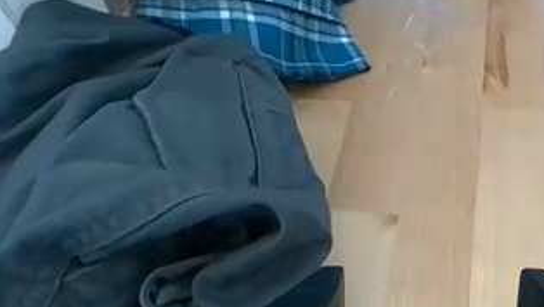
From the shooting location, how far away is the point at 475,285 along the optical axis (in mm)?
303

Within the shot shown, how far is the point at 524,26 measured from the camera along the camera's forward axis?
446 mm

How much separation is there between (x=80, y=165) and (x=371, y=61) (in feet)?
0.93

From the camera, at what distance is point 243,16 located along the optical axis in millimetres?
401

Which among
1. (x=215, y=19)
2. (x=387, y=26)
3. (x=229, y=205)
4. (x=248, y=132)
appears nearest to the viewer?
(x=229, y=205)

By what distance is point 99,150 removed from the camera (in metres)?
0.24

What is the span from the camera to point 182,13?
15.50 inches

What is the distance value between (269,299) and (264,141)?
2.68 inches

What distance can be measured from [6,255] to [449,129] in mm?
286

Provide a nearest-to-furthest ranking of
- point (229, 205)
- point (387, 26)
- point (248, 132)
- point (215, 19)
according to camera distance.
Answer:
point (229, 205), point (248, 132), point (215, 19), point (387, 26)

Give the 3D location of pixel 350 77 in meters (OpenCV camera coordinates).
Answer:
(0.064, -0.060, 0.447)

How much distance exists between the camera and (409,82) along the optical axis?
429 millimetres

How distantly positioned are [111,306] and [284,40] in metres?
0.25

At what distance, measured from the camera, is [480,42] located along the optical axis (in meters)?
0.44

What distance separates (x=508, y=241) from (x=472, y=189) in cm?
4.5

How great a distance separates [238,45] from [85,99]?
9.7cm

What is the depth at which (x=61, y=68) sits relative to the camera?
30.8 cm

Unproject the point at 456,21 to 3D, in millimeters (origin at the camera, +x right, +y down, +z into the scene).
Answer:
(158, -113, 469)

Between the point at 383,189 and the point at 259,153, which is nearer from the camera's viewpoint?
the point at 259,153

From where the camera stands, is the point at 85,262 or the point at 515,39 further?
the point at 515,39

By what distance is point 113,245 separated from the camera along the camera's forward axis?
0.21 m

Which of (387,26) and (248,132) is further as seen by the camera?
(387,26)

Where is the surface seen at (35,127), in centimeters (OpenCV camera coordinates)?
(-11.1, -1.2, 29.1)
